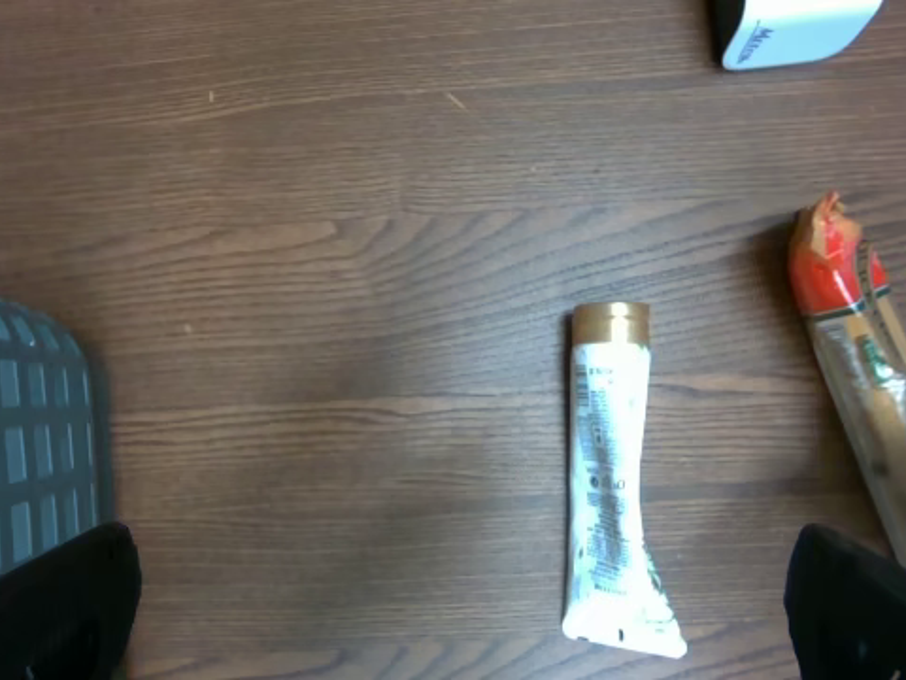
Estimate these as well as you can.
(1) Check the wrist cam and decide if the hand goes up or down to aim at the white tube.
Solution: down
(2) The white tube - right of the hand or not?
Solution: yes
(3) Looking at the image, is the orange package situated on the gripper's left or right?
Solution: right
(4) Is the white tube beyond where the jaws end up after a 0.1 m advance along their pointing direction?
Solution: yes
